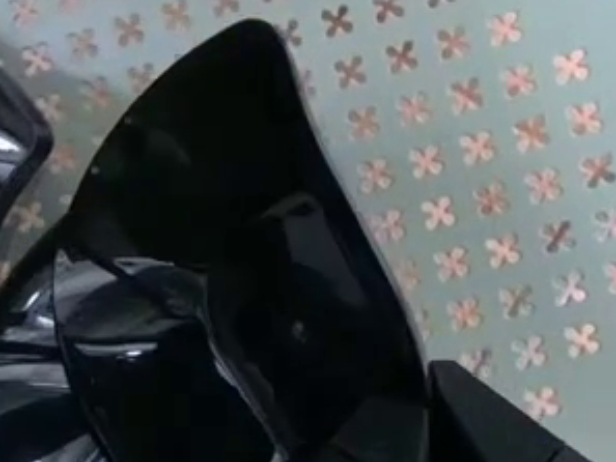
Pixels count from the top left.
Query: For this image, determine the depth of point (442, 342).
1: 14.2 cm
2: 9.2 cm
Result: 1
Query: Compare the depth of point (334, 247) and point (328, 54). Which is farther?
1: point (334, 247)
2: point (328, 54)
Result: 2
Query: Camera distance of point (449, 129)?
1: 6.5 cm
2: 14.1 cm
3: 3.0 cm
4: 1.4 cm
Result: 2
Query: Estimate how far from the lens point (571, 405) is.
1: 13.6 cm
2: 24.6 cm
3: 7.6 cm
Result: 1
Query: Tell me how far into the scene point (480, 251) sits, measured from the camera.
1: 5.3 cm
2: 14.0 cm
3: 8.6 cm
Result: 2
Query: Can you tell how far point (84, 23) is from the camera?
1: 6.8 cm
2: 10.3 cm
3: 15.7 cm
4: 4.4 cm
Result: 3
Query: Taking depth into account, what's the distance between point (449, 129) and point (480, 251)?
1: 2.7 cm
2: 1.2 cm
Result: 1
